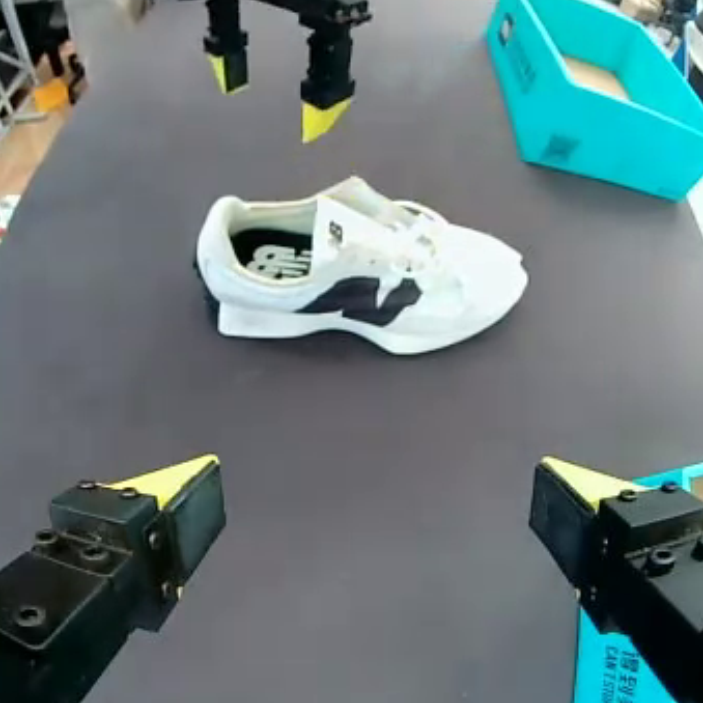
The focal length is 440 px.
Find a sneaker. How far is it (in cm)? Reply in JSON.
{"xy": [351, 274], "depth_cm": 31.9}
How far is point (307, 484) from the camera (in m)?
0.328
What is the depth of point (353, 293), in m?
0.331
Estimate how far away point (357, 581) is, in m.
0.298
